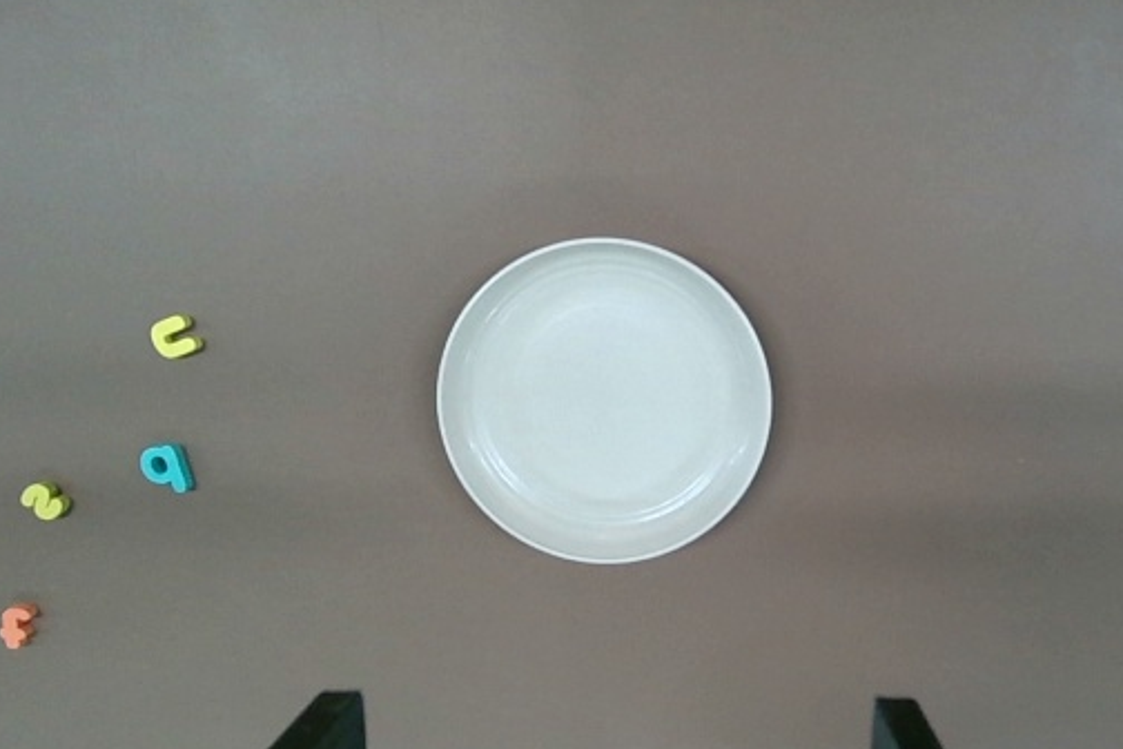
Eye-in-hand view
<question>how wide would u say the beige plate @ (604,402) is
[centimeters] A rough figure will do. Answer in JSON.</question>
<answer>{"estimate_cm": 20}</answer>
